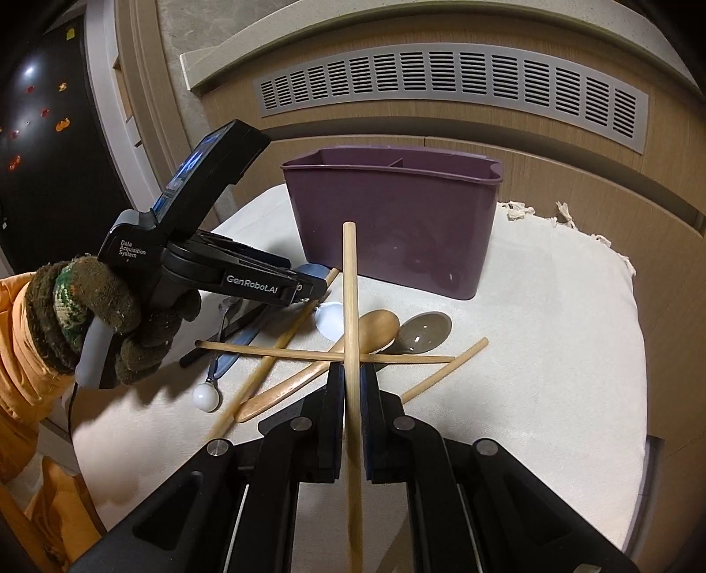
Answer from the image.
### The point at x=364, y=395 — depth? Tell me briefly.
The range from the camera to the point at x=364, y=395 is 9.9 cm.

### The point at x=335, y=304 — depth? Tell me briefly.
The range from the camera to the point at x=335, y=304 is 24.1 cm.

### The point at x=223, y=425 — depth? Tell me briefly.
The range from the camera to the point at x=223, y=425 is 16.4 cm.

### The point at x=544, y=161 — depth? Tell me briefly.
The range from the camera to the point at x=544, y=161 is 23.3 cm.

